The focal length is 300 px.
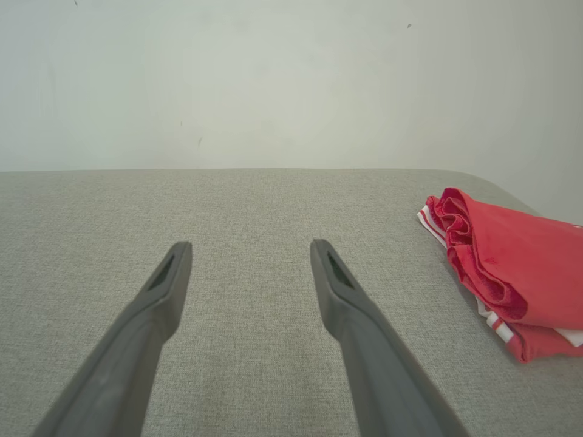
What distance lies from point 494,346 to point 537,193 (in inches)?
25.71

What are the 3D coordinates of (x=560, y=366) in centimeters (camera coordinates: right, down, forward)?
(17.6, 9.7, 19.6)

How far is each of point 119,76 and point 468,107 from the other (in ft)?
2.146

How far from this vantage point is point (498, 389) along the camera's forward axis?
18.2 centimetres

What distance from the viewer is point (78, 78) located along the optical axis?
525 mm

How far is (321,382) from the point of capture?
0.176m

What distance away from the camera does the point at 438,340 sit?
0.674 feet

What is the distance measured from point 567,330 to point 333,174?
1.046ft

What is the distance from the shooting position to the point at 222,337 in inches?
7.63

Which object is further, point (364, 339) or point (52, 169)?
point (52, 169)

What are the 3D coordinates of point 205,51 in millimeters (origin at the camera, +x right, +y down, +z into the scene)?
(-152, -294, 526)

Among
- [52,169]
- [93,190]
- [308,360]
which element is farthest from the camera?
[52,169]

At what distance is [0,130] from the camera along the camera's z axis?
1.804 feet

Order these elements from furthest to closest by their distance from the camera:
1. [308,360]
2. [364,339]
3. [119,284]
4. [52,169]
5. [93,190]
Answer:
[52,169], [93,190], [119,284], [308,360], [364,339]

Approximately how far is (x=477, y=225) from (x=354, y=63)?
0.407m

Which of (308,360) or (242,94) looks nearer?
(308,360)

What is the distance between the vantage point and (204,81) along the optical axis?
0.549 m

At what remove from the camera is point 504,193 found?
45.7cm

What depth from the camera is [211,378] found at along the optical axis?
0.563ft

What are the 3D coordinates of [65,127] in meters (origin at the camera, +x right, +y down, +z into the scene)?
(-0.454, -0.186, 0.560)

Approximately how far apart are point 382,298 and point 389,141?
0.464 metres

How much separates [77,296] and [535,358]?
1.087 feet
